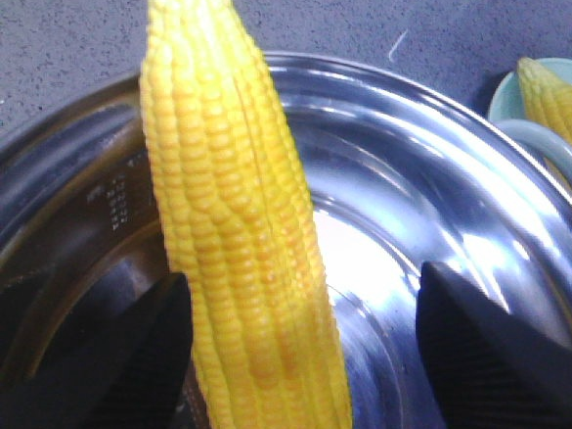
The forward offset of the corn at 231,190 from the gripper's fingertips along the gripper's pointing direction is 1.6 centimetres.
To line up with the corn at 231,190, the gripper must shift left.
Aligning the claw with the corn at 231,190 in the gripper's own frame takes 1.8 centimetres left and 2.2 centimetres up.
